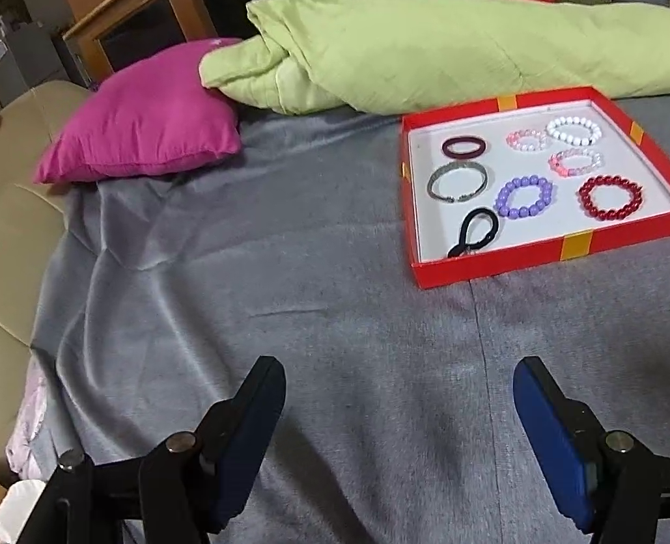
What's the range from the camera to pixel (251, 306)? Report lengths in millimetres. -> The camera is 390 mm from pixel (251, 306).
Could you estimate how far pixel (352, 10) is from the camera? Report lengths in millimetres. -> Its depth is about 501 mm.
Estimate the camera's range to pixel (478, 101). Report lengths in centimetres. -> About 45.5 cm.
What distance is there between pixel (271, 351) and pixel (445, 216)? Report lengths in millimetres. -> Around 206 mm, point to point.
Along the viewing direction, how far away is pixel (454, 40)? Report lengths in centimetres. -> 44.4 cm.
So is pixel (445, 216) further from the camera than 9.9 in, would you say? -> Yes
